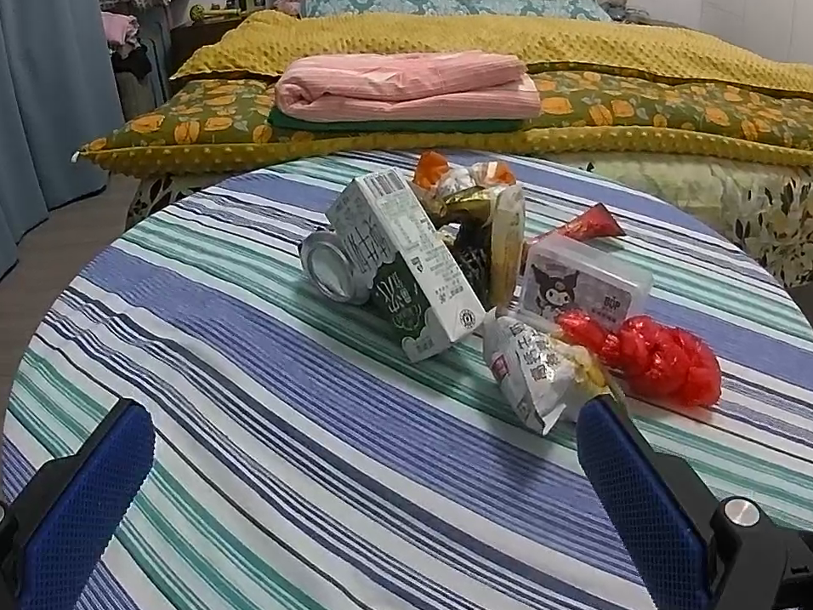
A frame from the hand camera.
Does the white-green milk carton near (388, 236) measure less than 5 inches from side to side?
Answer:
Yes.
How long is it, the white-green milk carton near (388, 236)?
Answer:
I'd put the white-green milk carton near (388, 236) at 4.6 inches.
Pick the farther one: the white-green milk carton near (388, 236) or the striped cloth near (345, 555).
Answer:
The white-green milk carton is the farther one.
